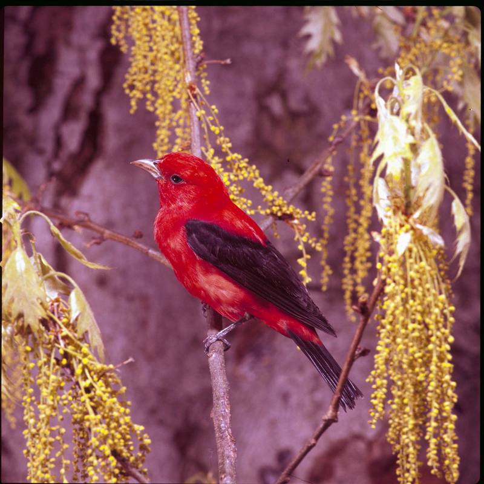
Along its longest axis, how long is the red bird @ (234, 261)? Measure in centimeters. Roughly 16.2 cm at its longest.
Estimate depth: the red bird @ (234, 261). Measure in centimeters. Roughly 49.3 cm from the viewpoint.
